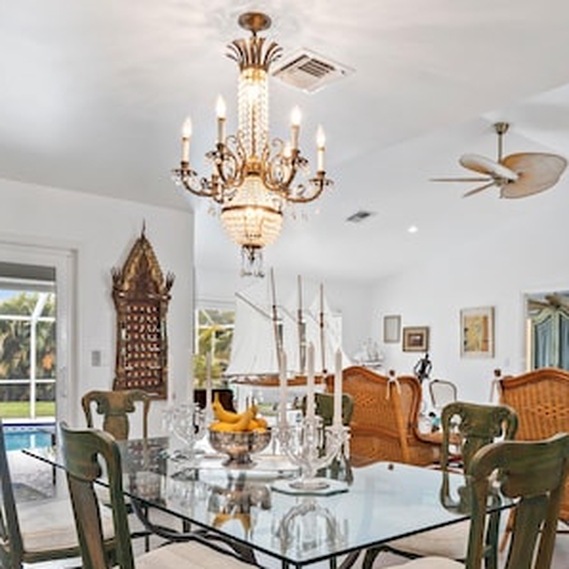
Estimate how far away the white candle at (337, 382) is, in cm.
208.6
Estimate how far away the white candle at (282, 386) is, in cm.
220.7
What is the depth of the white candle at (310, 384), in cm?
212.0
